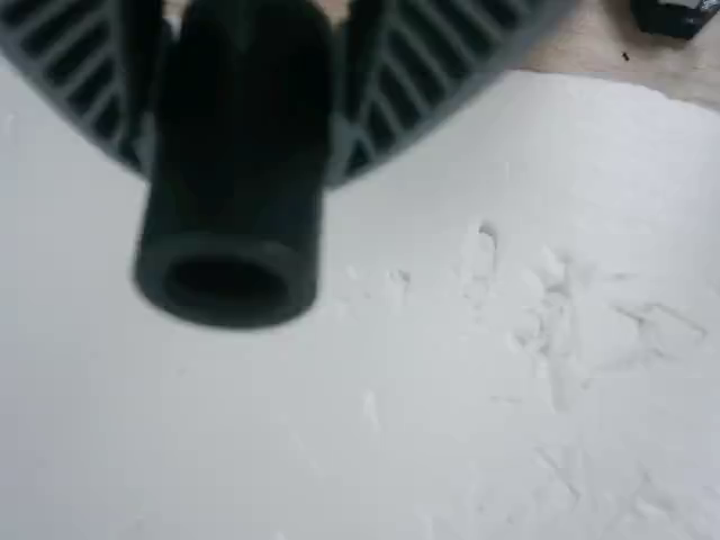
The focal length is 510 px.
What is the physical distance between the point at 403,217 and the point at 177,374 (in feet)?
0.41

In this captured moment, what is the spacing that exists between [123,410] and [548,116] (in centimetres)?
22.8

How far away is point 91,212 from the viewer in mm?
218

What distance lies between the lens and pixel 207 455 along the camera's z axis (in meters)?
0.24

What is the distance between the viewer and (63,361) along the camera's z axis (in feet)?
0.76

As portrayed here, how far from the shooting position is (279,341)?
0.23 meters

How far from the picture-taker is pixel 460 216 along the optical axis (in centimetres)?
22.2

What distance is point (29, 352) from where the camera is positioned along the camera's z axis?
0.754 feet

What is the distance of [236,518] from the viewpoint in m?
0.24

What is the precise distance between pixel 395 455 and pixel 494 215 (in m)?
0.12

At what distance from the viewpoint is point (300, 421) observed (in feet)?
0.79

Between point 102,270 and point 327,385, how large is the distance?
0.11m

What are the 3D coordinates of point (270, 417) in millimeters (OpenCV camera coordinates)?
(-39, 73, 239)

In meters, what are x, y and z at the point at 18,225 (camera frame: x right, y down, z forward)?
(-0.143, -0.016, 0.218)

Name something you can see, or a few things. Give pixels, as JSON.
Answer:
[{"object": "black sleeve", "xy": [237, 215]}]
